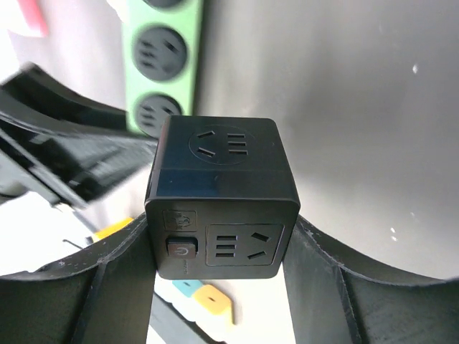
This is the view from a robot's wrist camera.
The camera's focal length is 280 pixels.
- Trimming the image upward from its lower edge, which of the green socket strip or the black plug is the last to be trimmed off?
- The green socket strip
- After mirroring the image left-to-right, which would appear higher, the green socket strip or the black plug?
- The green socket strip
